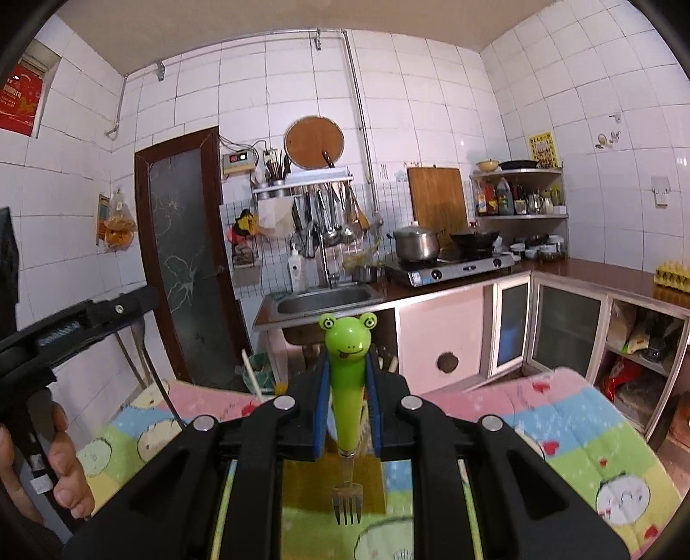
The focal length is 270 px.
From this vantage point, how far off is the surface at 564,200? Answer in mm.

1352 millimeters.

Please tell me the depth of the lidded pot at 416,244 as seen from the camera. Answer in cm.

130.7 centimeters.

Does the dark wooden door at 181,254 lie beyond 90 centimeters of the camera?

Yes.

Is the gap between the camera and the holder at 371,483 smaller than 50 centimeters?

Yes.

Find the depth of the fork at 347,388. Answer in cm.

10.9 centimeters.

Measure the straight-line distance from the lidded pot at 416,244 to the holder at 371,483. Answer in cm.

120.5 centimeters.

